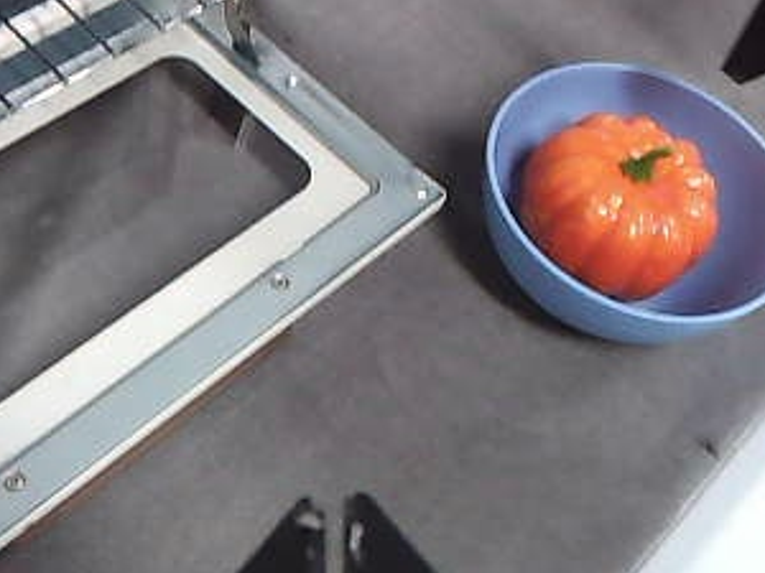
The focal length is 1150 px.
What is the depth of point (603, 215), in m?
0.472
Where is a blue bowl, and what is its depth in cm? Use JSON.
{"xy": [750, 261], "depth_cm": 49.2}
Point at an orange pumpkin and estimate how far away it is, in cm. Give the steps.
Position in the image: (618, 197)
Endpoints: (556, 136), (690, 269)
Apparent span = √((690 − 556)² + (269 − 136)²) = 189 px
Actual span ≈ 7.9 cm
Depth = focal length × actual span / apparent span = 1150 × 7.9 / 189 = 48.1 cm
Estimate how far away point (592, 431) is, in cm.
47.9
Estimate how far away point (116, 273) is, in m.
0.476
